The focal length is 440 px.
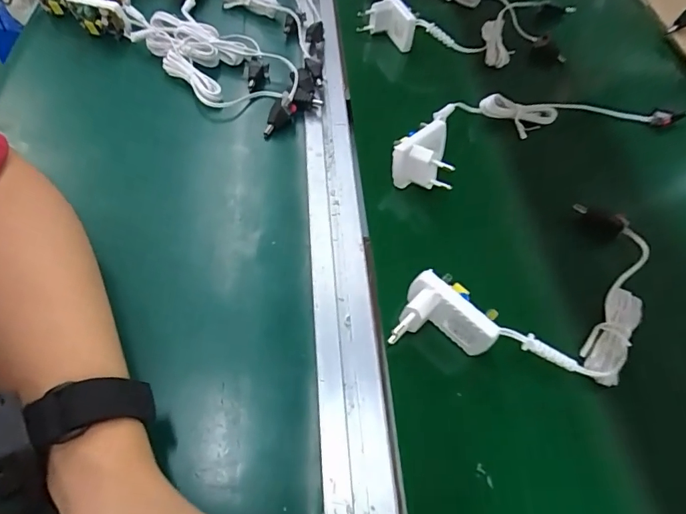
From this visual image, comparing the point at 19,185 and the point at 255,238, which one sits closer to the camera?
the point at 19,185

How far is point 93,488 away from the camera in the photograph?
0.178 m

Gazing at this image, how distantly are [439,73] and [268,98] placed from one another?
0.212 m

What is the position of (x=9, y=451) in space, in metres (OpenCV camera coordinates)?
(-0.138, 0.080, 0.171)

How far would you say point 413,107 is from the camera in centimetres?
57.5

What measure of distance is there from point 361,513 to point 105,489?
136mm

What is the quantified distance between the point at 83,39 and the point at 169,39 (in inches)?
4.30

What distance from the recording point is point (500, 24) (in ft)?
1.715

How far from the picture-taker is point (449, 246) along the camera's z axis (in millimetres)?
531

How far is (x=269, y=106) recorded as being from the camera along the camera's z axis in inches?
16.43

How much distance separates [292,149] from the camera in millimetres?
394

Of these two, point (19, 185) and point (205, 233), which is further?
point (205, 233)

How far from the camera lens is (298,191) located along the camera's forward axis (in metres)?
0.363

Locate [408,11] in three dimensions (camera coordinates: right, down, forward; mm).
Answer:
(68, -263, 481)

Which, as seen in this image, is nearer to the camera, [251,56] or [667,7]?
[251,56]

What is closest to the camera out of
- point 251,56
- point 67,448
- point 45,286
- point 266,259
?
point 67,448

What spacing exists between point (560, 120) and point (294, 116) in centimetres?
25.9

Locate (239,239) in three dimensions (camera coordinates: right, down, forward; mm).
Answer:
(-79, -13, 329)

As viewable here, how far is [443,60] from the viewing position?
49.9 cm

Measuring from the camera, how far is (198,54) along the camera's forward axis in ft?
1.435

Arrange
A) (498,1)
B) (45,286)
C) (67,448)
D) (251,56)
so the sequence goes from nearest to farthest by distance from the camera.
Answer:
(67,448)
(45,286)
(251,56)
(498,1)

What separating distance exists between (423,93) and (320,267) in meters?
0.324

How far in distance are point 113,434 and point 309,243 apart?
183mm
